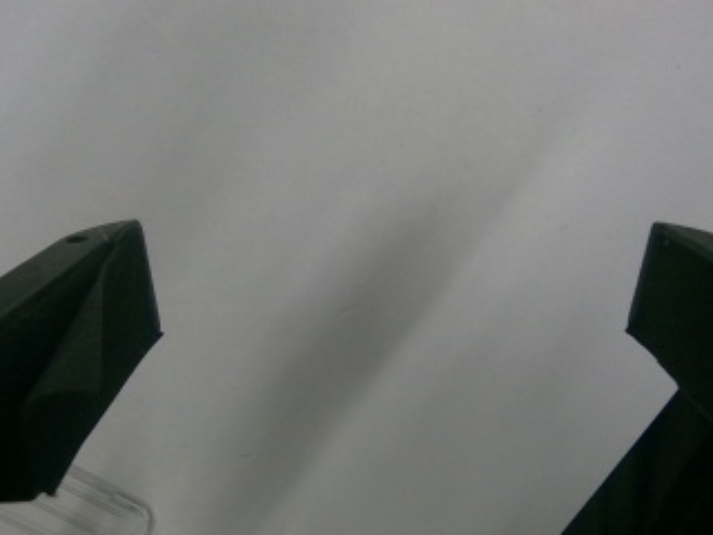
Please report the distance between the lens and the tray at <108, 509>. 16.8 centimeters
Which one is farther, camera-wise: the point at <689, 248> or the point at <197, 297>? the point at <197, 297>
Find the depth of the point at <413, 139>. 15.3 centimeters
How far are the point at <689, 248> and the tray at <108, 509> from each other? 18.9 centimeters
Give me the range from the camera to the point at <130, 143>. 15.1 centimeters
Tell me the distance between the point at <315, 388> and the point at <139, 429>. 6.1 centimeters
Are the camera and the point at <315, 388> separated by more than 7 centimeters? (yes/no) yes
